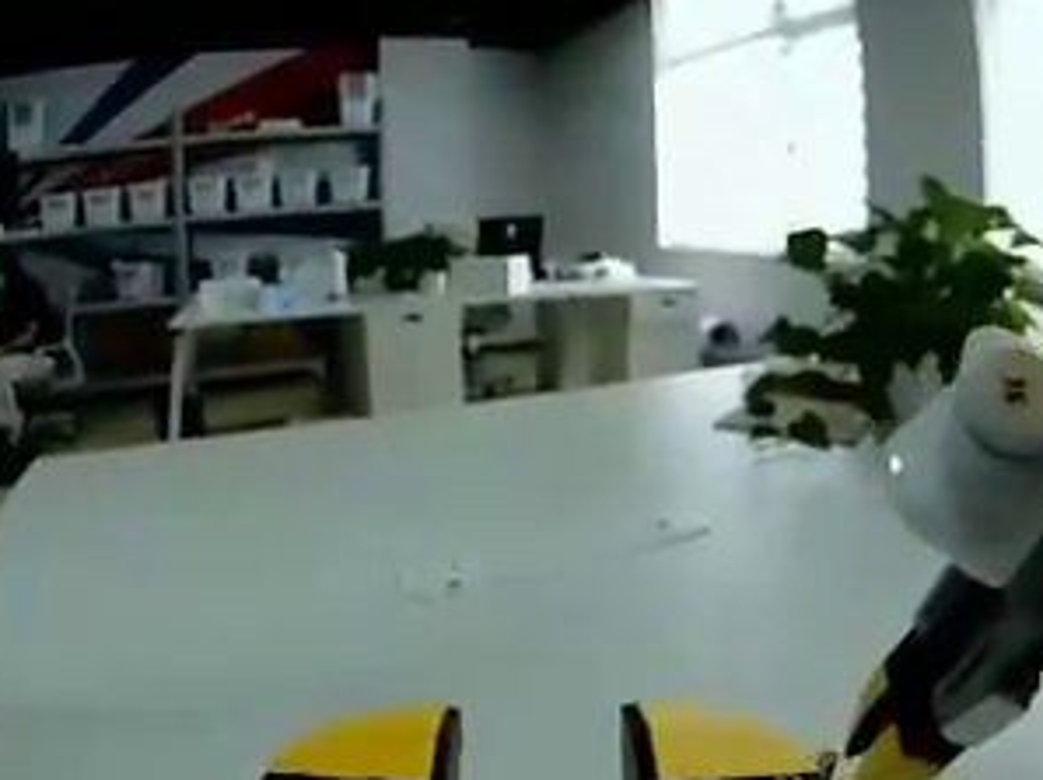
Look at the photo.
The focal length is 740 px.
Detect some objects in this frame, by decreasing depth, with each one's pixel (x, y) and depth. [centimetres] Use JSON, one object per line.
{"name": "white storage bin", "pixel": [344, 187], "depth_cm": 553.6}
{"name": "white storage bin", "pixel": [355, 92], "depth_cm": 546.1}
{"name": "white storage bin", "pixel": [299, 187], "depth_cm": 544.5}
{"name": "white storage bin", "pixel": [250, 190], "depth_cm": 531.3}
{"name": "white storage bin", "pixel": [134, 281], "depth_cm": 511.1}
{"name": "white storage bin", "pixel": [148, 201], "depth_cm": 506.5}
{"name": "computer monitor", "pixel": [519, 232], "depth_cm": 401.6}
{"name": "green potted plant", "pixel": [407, 264], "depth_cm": 358.4}
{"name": "white desk", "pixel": [614, 327], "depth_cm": 350.2}
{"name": "white cabinet", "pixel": [663, 337], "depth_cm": 329.5}
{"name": "white cabinet", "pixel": [407, 355], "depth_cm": 315.8}

